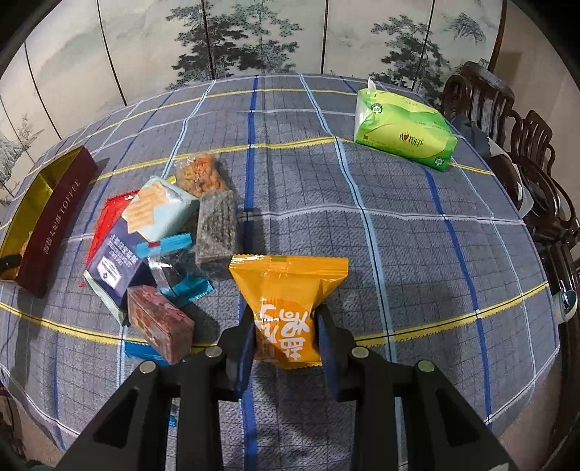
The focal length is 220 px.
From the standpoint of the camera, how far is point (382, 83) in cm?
42.2

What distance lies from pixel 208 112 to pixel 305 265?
1.042 feet

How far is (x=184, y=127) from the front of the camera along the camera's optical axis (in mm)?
278

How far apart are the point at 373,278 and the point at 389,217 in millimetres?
67

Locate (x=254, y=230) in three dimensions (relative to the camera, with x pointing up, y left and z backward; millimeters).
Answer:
(17, 26, -183)

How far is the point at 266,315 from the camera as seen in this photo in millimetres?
98

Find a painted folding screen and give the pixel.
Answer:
(254, 36)

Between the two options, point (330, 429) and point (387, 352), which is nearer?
point (330, 429)

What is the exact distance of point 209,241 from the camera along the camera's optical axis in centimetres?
13.8

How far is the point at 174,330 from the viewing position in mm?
111

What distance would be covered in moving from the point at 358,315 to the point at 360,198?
4.36 inches

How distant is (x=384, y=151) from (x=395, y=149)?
16mm

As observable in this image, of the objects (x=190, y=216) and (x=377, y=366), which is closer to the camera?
(x=377, y=366)

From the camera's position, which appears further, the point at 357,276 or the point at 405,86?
the point at 405,86

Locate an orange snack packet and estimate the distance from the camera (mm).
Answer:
(286, 301), 101 mm

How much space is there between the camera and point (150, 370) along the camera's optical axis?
0.195ft

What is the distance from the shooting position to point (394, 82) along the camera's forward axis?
2.559 ft

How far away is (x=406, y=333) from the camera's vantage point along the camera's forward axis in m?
0.140

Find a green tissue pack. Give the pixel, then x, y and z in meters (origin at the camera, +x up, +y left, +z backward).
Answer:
[402, 134], at (0.137, -0.138, -0.211)

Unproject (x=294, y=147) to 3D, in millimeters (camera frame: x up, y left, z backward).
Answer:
(120, -10, -240)
